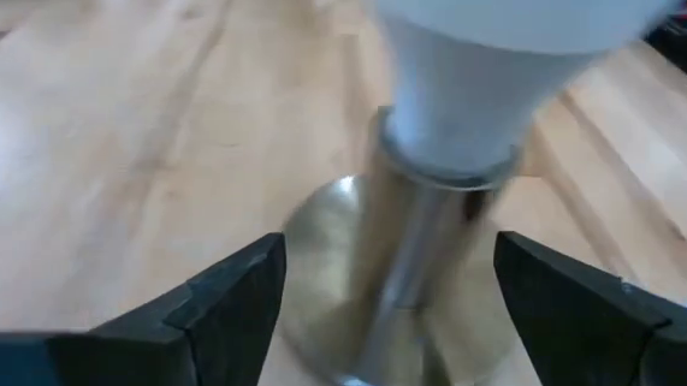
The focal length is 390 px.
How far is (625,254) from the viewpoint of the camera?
18.9 centimetres

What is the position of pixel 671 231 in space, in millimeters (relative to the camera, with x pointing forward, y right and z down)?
(203, 176, 21)

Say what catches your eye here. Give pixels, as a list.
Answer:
- stem [424, 260]

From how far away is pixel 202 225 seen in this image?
18.0 centimetres

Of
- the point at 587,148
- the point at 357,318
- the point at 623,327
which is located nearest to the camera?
the point at 623,327

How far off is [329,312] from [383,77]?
0.197 meters

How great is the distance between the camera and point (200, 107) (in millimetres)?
243

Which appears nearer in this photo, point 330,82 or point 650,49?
point 330,82

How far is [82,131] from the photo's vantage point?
8.55 inches

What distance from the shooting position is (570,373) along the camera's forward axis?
2.96 inches

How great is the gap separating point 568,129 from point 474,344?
0.190 m

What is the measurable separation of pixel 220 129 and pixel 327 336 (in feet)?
0.464

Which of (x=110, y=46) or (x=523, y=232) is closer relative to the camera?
(x=523, y=232)

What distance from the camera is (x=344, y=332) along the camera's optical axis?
144mm

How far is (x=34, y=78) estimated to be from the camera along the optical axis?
0.809 ft

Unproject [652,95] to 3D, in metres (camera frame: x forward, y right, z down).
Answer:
(0.309, 0.253, -0.080)

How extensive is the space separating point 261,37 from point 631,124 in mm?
287

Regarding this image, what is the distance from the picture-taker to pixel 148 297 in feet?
0.501
